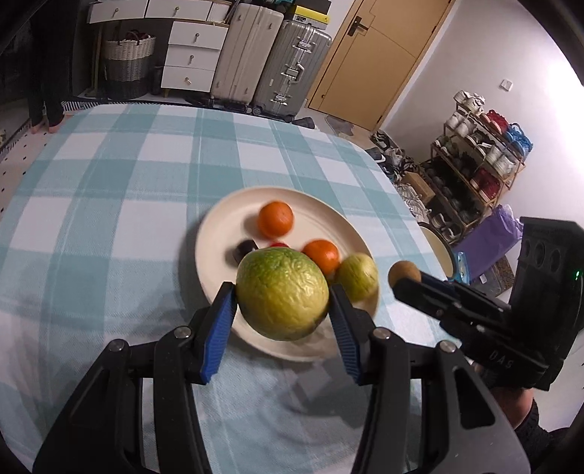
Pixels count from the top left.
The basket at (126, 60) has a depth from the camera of 37 inches.
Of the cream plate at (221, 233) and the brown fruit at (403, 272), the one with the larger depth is the cream plate.
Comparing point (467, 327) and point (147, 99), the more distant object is point (147, 99).
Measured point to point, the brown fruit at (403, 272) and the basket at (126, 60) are 76 inches apart.
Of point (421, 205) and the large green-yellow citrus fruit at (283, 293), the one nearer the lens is the large green-yellow citrus fruit at (283, 293).
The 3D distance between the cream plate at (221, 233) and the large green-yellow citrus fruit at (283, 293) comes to 7 inches.
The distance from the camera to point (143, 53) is 38 inches.
